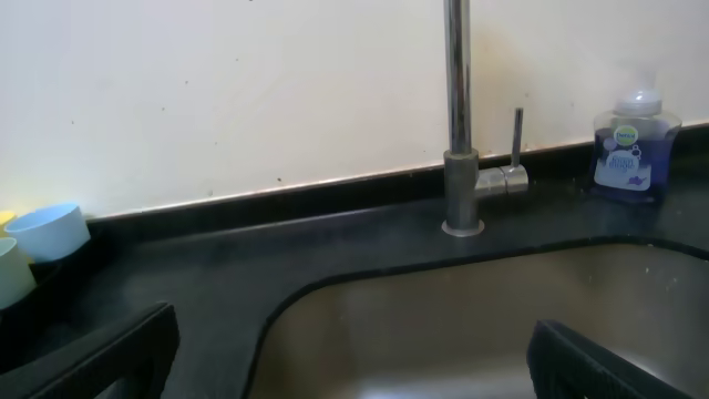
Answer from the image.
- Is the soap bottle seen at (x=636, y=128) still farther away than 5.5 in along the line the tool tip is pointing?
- Yes.
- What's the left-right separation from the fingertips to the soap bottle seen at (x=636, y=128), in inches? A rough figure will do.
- Probably 12 in to the right.
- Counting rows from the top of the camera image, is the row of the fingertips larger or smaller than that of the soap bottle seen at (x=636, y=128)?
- The row number is larger for the fingertips.
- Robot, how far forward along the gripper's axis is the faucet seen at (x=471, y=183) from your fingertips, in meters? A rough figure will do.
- Around 0.29 m to go.
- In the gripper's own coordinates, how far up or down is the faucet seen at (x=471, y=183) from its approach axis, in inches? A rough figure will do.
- The gripper's vertical error to the faucet seen at (x=471, y=183), expressed in its own frame, is 4 in down.
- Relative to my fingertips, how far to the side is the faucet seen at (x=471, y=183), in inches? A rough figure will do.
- 5 in to the right to line up with the faucet seen at (x=471, y=183).
